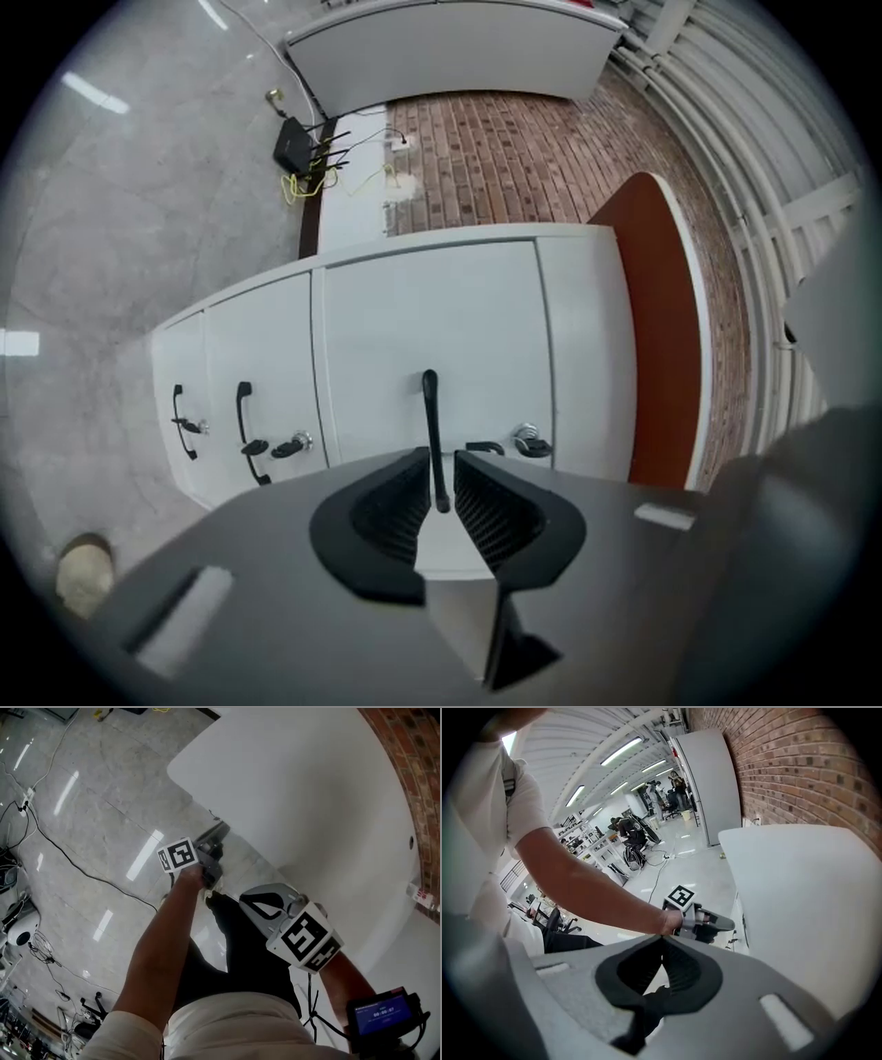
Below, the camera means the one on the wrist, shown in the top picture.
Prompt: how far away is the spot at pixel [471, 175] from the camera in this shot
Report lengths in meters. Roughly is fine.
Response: Around 0.73 m.

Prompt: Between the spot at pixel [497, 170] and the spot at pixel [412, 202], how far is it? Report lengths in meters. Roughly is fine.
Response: Around 0.40 m.

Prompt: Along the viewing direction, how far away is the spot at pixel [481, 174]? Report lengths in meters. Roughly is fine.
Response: Around 0.73 m.

